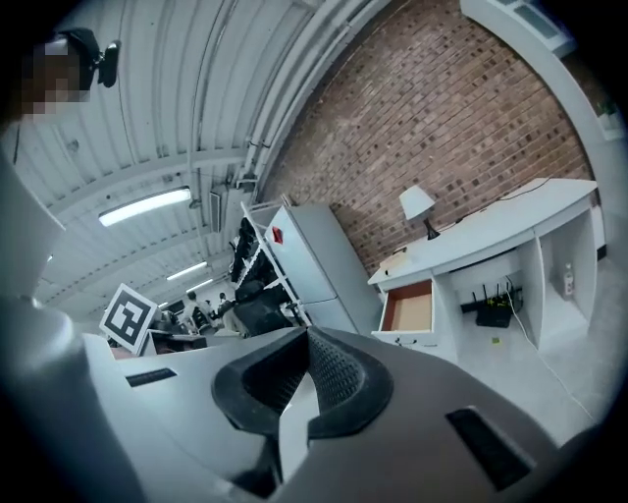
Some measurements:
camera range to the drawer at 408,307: 0.77 m
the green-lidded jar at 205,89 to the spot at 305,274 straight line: not found
